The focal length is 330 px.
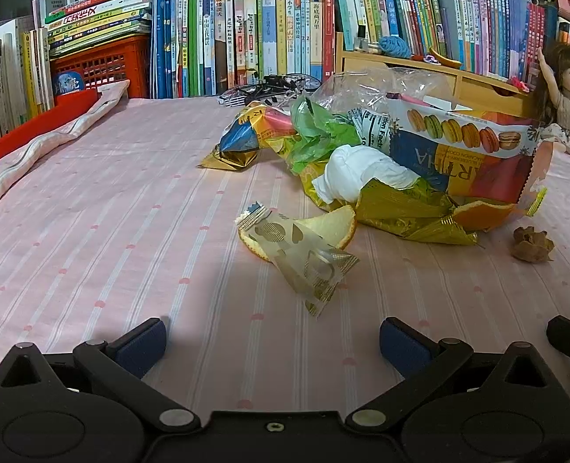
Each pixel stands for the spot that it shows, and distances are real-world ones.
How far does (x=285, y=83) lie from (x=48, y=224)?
45.0 centimetres

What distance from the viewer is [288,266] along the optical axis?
0.562 feet

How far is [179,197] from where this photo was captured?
0.25 metres

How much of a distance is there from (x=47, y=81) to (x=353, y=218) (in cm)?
65.3

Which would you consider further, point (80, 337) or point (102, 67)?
point (102, 67)

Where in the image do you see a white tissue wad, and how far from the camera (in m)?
(360, 172), 0.177 m

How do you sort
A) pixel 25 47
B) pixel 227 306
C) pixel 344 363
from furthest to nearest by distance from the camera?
pixel 25 47
pixel 227 306
pixel 344 363

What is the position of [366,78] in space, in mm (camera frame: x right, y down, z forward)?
(66, -123, 239)

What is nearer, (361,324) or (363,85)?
(361,324)

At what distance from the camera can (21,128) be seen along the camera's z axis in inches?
13.24

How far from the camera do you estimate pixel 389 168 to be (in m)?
0.17

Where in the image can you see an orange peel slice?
(333, 229)

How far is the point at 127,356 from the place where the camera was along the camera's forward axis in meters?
0.10

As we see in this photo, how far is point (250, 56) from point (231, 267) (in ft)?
1.75

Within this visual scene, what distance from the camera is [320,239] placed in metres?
0.17

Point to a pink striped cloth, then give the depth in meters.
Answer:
(100, 229), 0.211 meters

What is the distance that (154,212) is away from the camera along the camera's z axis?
0.23m

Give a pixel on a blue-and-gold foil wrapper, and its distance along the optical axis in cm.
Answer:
(237,146), 25.5 cm

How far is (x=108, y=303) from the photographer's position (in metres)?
0.16

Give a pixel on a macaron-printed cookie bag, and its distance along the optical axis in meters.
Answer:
[466,160], 0.150 meters

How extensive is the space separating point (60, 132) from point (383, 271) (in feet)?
1.46

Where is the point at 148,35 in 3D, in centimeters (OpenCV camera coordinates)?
(-25.5, -37.8, 50.7)

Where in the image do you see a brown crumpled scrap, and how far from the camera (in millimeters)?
[531,244], 189 millimeters
